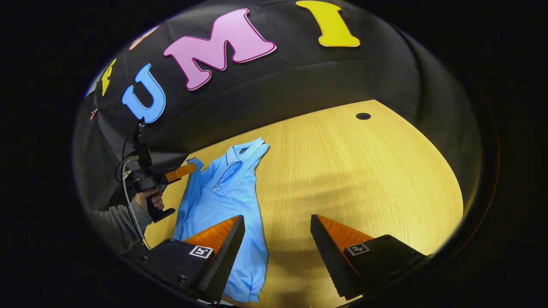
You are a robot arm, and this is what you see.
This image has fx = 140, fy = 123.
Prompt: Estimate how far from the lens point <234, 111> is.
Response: 50.6 centimeters, roughly.

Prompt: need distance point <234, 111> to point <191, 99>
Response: Around 19.3 centimeters.

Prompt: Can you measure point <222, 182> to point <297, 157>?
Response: I'd say 23.5 centimeters.

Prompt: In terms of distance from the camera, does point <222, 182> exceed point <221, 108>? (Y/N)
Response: N

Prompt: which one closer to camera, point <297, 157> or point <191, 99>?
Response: It's point <297, 157>.

